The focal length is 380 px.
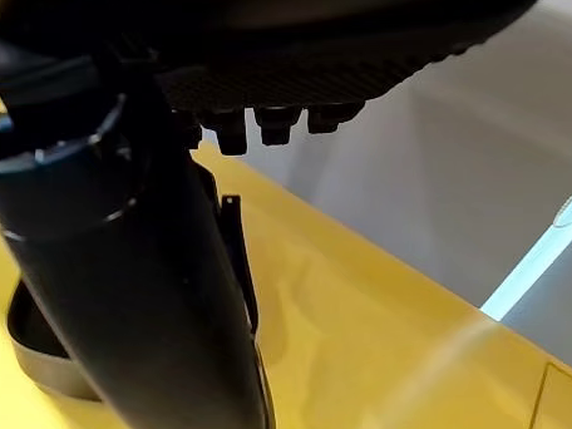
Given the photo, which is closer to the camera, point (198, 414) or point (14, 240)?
point (14, 240)

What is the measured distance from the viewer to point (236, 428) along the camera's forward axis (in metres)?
0.090

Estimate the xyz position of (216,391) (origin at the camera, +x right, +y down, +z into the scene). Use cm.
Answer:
(-1.6, 4.0, 8.1)

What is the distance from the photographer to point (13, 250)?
5.8 centimetres

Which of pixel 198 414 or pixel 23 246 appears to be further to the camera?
pixel 198 414

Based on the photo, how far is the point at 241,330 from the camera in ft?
0.271

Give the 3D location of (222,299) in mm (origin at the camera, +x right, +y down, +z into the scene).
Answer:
(-13, 17, 75)

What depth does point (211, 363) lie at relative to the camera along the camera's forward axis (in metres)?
0.077

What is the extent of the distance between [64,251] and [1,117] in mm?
24

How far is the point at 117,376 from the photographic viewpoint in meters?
0.072

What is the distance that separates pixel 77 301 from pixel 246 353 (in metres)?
0.040

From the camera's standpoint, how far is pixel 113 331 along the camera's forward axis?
67 millimetres

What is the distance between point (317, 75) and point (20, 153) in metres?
0.049

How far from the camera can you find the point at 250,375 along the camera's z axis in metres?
0.088

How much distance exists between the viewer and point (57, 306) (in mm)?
63

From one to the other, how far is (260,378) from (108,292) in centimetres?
4.9

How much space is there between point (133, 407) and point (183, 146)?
0.057m

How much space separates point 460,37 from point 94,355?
8.1 centimetres

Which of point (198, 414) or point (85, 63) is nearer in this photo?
point (85, 63)

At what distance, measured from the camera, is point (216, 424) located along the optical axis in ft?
0.282

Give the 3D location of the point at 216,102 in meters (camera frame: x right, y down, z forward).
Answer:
(-0.013, -0.021, 0.073)
